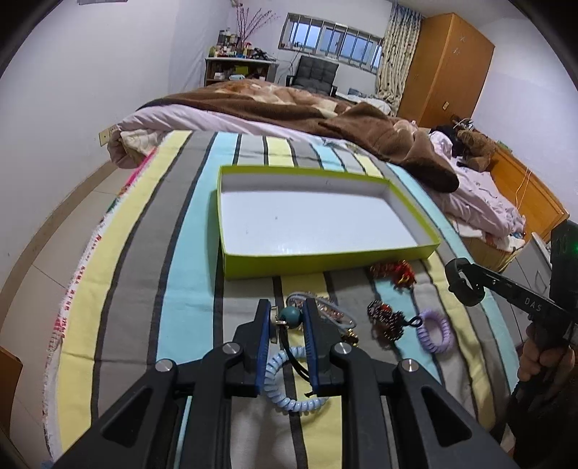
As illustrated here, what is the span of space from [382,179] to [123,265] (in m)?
0.381

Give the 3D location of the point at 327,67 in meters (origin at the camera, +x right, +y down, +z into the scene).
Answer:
(0.455, -1.981, 1.802)

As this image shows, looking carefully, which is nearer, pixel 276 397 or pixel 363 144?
pixel 276 397

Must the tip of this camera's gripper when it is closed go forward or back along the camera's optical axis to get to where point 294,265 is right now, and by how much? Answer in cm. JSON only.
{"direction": "forward", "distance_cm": 6.4}

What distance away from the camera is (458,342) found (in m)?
0.185

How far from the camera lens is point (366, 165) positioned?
44.4 centimetres

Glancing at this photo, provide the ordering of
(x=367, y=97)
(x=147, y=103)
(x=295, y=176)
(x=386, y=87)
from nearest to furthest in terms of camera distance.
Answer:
(x=295, y=176), (x=147, y=103), (x=386, y=87), (x=367, y=97)

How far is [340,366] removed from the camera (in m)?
0.069

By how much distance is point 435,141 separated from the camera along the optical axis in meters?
0.875

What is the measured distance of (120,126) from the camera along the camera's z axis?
0.465 m

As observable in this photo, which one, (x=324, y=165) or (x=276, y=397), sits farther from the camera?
(x=324, y=165)

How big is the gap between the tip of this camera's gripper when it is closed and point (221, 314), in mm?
65

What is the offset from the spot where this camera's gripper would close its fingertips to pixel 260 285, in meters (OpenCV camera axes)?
(-0.022, -0.003, 0.063)

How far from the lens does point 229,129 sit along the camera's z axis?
1.772 feet

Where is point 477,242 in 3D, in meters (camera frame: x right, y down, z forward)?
(0.775, -0.026, 0.651)

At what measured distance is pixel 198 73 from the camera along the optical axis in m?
1.601

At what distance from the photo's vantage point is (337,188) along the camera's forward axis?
0.326 meters

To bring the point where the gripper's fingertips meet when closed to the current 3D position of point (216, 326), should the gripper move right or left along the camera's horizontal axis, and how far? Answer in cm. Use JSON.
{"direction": "left", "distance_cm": 5.3}

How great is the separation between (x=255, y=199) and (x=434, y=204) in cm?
37.8

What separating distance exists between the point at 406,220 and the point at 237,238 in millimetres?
258

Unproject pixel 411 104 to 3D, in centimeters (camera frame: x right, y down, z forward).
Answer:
(127.9, -146.3, 163.0)

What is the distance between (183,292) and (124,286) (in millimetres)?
58

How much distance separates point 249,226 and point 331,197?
0.137 metres

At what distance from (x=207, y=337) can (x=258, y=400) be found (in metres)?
0.060

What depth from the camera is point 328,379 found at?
64 mm

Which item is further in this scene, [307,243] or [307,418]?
[307,243]

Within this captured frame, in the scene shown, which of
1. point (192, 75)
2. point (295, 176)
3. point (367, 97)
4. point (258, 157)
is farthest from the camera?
point (367, 97)
